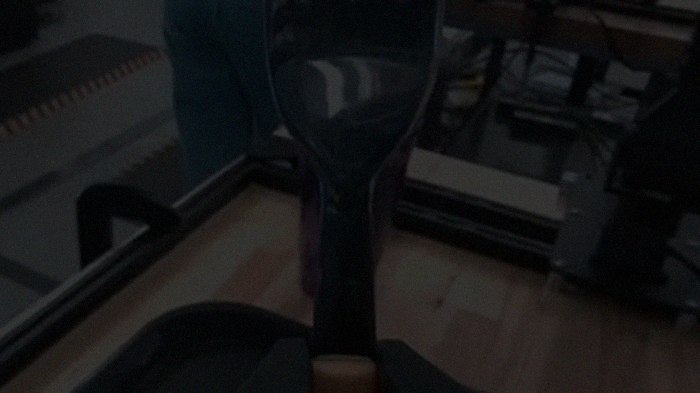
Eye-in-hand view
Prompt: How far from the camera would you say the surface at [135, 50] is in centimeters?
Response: Roughly 361.0 centimeters.

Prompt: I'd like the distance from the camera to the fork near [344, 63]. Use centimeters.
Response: I'd estimate 9.6 centimeters.

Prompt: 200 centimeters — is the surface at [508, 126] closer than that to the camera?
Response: Nope.

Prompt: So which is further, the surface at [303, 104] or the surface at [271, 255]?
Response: Probably the surface at [271, 255].

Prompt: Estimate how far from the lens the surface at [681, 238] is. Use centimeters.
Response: The depth is 66.4 centimeters.

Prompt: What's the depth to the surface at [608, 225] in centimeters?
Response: 63.5 centimeters.

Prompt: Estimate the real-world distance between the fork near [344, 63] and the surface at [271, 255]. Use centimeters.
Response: I get 53.1 centimeters.

